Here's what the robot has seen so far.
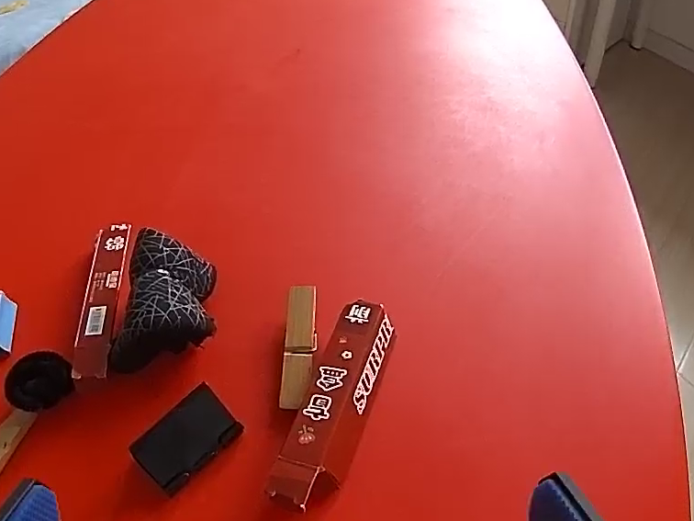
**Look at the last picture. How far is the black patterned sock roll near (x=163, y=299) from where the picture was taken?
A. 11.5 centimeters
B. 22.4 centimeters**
B. 22.4 centimeters

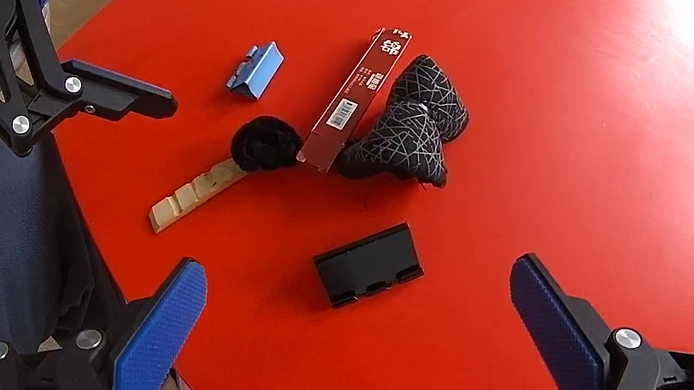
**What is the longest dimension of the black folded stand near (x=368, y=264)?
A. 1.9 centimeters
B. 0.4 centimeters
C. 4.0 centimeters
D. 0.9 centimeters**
C. 4.0 centimeters

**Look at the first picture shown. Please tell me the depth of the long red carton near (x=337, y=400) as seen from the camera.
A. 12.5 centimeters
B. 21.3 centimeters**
B. 21.3 centimeters

